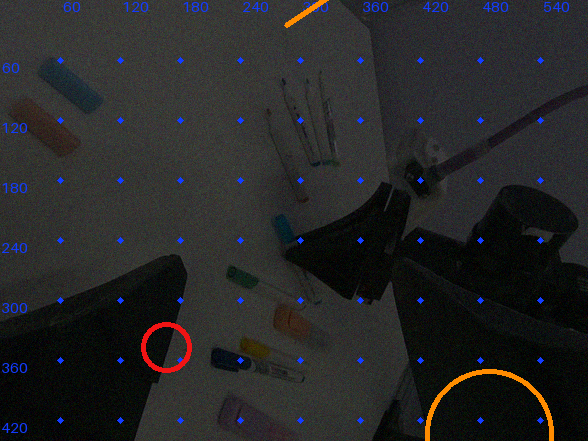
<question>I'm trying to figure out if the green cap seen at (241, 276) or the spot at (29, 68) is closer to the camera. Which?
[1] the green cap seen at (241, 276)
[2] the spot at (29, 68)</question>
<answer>2</answer>
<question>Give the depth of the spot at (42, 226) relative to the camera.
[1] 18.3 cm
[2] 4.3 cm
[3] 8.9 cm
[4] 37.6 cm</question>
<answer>1</answer>
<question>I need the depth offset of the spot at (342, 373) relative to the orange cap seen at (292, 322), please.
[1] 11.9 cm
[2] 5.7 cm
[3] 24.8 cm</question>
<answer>1</answer>
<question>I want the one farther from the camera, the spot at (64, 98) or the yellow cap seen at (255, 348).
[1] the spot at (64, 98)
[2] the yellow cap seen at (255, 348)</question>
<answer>2</answer>
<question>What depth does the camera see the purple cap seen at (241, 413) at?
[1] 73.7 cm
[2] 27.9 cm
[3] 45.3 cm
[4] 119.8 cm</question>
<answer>2</answer>
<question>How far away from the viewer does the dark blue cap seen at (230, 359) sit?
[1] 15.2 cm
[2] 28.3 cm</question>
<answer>2</answer>
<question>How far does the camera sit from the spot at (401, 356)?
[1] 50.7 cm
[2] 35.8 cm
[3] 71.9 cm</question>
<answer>3</answer>
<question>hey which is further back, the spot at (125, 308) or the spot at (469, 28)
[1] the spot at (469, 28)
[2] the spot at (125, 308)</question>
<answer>1</answer>
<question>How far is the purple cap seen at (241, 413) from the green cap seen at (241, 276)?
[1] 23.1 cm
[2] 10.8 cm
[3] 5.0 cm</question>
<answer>2</answer>
